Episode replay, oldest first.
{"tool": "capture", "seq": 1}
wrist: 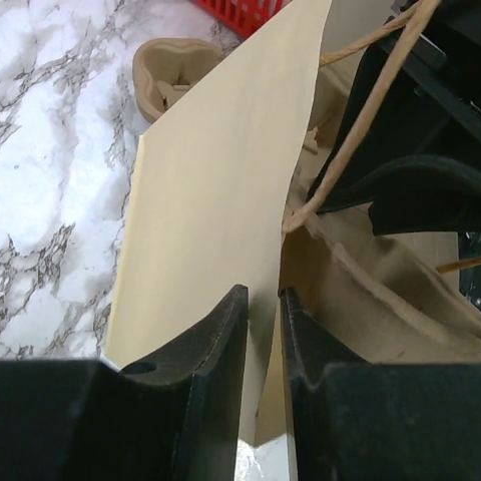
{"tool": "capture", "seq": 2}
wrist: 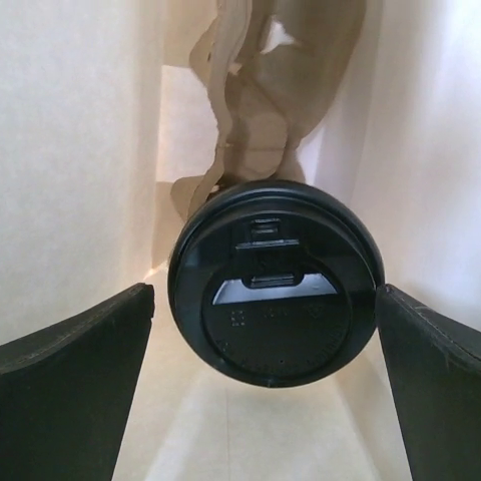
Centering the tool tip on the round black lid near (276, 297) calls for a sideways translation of 0.005 m right.
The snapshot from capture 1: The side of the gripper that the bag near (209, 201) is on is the left.
